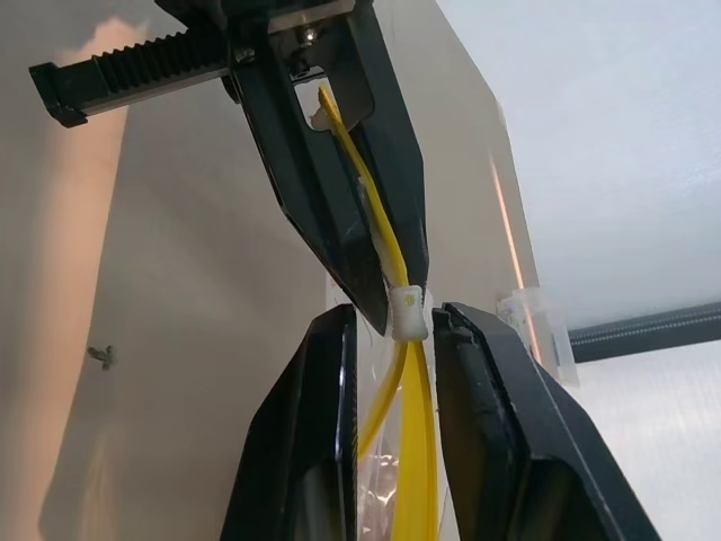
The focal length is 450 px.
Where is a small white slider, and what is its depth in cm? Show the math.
Pixel: (406, 313)
Endpoints: (403, 286), (410, 341)
Apparent size = √((410 - 403)² + (341 - 286)²) = 55 px
Physical size ≈ 1.2 cm
Distance from the camera = focal length · physical size / apparent size = 450 · 1.2 / 55 = 9.8 cm
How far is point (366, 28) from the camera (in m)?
0.104
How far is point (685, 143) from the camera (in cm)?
73.3
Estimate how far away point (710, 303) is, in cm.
76.0
